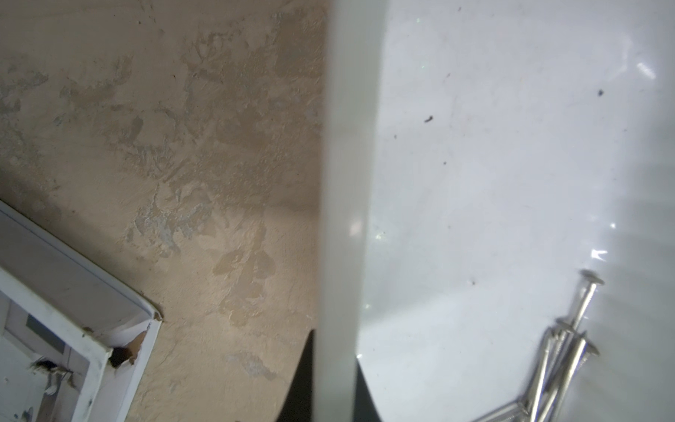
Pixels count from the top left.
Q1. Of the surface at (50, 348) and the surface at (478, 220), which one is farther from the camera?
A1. the surface at (50, 348)

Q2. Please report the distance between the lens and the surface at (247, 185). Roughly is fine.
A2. 17 cm

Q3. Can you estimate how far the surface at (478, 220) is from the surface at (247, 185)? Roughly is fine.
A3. 14 cm

